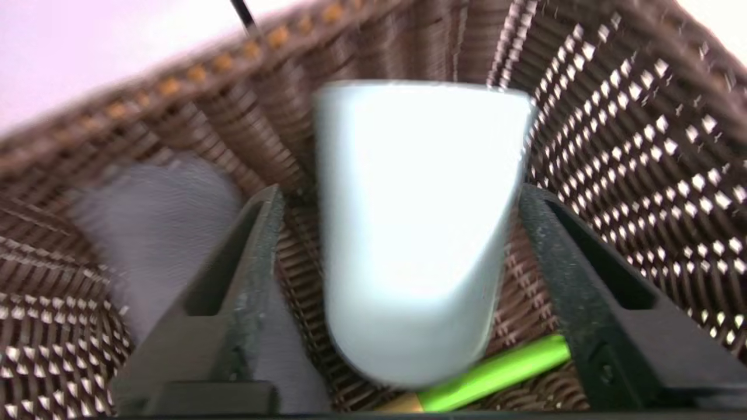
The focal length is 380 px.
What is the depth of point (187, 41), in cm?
12.8
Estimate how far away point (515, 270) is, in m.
0.19
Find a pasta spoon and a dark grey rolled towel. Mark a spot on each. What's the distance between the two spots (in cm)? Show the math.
Pasta spoon: pixel (496, 373), depth ≈ 16.6 cm
Dark grey rolled towel: pixel (157, 233), depth ≈ 14.8 cm
Gap across the image ≈ 15.3 cm
Depth gap = 16.6 − 14.8 = 1.8 cm
Distance = √(gap across the image² + depth gap²) = √(15.3² + 1.8²) = 15.4 cm
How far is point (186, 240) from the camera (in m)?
0.15
